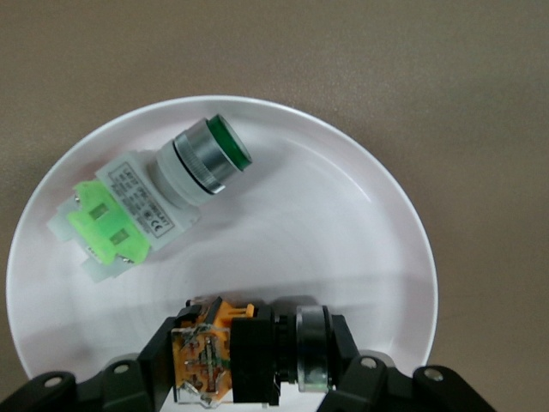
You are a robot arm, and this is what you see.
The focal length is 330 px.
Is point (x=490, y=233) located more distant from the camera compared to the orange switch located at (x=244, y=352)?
yes
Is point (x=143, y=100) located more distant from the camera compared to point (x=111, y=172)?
yes
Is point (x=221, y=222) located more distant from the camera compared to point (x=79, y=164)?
yes
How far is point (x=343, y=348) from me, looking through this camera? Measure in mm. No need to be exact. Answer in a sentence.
Seen from the camera, point (x=343, y=348) lies at a depth of 124 millimetres.
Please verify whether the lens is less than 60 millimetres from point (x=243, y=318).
no
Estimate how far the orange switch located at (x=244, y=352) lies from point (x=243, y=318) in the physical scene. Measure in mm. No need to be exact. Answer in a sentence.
From point (x=243, y=318) to the orange switch located at (x=244, y=352) it is 13 millimetres.
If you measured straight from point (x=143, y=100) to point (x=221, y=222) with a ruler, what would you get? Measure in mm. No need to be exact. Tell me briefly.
Straight-line distance, point (x=143, y=100) to point (x=221, y=222): 63 millimetres.
